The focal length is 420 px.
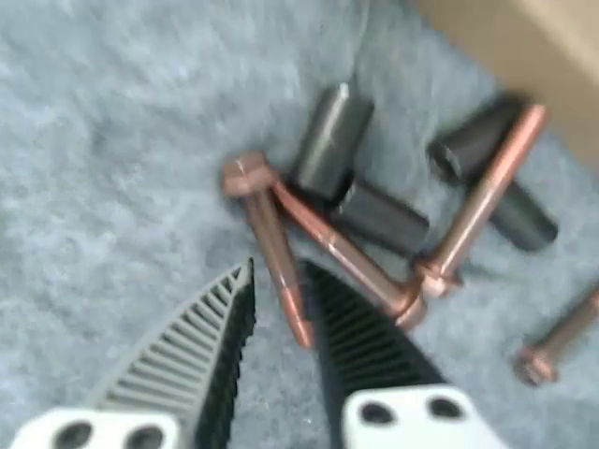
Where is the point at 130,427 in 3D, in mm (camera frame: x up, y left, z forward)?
(-32, 27, 69)

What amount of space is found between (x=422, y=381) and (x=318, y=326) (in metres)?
0.029

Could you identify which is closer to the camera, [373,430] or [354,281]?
[373,430]

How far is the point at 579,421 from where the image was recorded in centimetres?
18.8

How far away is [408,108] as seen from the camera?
146 mm

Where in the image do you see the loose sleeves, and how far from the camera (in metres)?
[379,218], 0.137 metres

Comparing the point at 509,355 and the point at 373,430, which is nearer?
the point at 373,430

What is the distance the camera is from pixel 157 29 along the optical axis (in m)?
0.122

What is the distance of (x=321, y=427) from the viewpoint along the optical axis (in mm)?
163

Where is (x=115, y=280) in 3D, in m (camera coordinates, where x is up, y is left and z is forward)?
(-0.016, 0.057, 0.133)

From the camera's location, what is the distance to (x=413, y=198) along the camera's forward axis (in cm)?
15.1

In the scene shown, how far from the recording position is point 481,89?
0.480 ft

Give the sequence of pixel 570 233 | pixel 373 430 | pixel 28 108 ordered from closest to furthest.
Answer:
pixel 373 430 → pixel 28 108 → pixel 570 233

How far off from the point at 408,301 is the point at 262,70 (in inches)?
3.60

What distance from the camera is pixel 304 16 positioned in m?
0.131

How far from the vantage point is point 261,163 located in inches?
5.16

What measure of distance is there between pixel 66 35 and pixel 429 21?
11.1cm

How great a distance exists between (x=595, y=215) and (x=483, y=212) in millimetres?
56
